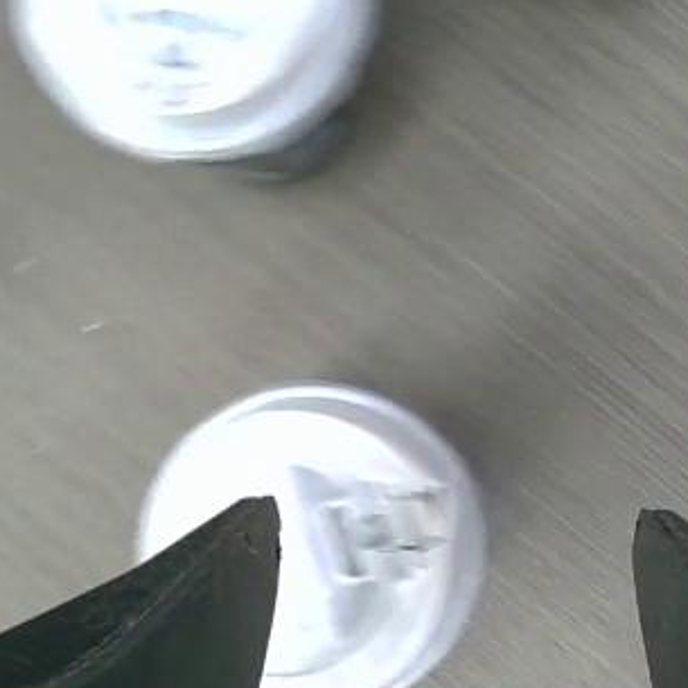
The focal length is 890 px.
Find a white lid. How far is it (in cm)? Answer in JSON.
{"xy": [382, 526], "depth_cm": 23.1}
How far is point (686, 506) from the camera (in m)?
0.329
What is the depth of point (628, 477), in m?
0.329
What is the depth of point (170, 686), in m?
0.098
